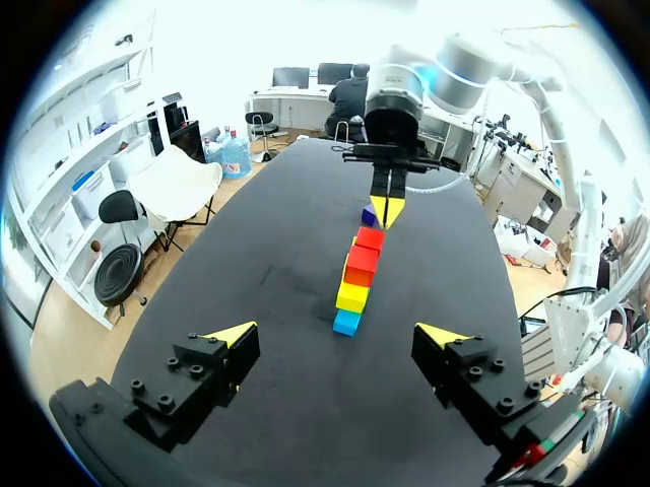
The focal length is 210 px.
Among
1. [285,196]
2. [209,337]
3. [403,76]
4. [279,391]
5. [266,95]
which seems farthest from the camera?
[266,95]

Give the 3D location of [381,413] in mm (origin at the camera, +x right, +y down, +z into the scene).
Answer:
(59, 210, 207)

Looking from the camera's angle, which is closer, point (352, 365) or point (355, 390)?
point (355, 390)

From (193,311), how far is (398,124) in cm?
39.3

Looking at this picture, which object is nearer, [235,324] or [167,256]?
[235,324]

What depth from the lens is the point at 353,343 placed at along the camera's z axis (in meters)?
0.274

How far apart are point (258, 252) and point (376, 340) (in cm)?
24.7

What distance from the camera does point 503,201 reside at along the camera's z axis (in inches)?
60.29

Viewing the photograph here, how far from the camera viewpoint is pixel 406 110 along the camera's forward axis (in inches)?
7.82

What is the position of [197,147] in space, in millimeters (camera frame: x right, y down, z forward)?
(-1161, -850, 1389)

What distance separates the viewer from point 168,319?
253 millimetres

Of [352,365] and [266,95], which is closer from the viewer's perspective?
[352,365]

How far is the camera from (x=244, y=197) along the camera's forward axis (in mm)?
472

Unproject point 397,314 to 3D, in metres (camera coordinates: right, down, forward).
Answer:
(0.097, 0.102, 0.309)

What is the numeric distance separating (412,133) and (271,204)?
339mm

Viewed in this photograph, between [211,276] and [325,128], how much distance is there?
193.7 centimetres

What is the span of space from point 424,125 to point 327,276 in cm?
292.0

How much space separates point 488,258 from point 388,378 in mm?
367

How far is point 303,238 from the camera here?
0.398 meters

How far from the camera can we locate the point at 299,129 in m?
3.066

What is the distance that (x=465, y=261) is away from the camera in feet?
1.303

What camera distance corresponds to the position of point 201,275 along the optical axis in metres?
0.318

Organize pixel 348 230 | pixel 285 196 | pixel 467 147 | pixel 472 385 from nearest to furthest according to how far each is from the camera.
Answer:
pixel 472 385, pixel 348 230, pixel 285 196, pixel 467 147
